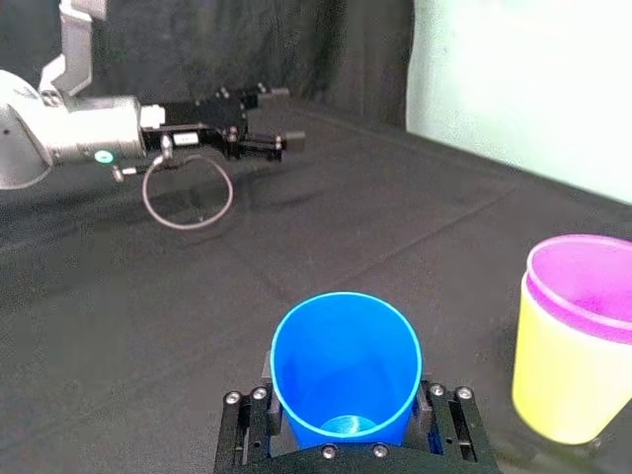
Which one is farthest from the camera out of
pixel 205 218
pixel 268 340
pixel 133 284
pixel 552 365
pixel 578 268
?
pixel 205 218

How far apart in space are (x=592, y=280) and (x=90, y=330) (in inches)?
13.27

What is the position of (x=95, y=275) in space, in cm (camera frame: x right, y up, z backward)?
(-20.9, -3.0, -35.9)

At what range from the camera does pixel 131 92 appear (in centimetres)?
71.2

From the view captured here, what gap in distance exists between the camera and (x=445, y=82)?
84.4 centimetres

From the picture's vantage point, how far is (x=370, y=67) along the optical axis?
33.58 inches

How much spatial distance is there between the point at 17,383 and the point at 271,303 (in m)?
0.179

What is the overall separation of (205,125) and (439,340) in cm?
27.2

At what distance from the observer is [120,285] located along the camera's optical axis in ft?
1.122

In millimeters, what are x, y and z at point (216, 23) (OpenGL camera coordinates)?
(-190, 406, -711)

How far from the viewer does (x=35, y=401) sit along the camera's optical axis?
9.78 inches

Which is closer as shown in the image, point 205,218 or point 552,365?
point 552,365

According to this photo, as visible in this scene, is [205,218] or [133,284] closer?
[133,284]

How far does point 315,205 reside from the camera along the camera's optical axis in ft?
1.434

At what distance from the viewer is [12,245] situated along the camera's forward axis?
41.5 centimetres

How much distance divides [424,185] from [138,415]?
0.367 meters

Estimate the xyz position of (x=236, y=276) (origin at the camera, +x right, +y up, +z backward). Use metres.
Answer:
(-0.073, -0.029, -0.342)

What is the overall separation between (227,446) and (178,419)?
11.0cm

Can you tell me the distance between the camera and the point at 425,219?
0.396m

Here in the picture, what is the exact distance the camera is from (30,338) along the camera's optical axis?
0.971 ft

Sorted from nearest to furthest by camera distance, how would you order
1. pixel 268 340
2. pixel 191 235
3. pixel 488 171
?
pixel 268 340, pixel 191 235, pixel 488 171

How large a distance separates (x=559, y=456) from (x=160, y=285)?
1.001 feet

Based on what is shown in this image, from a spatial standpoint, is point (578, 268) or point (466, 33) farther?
point (466, 33)
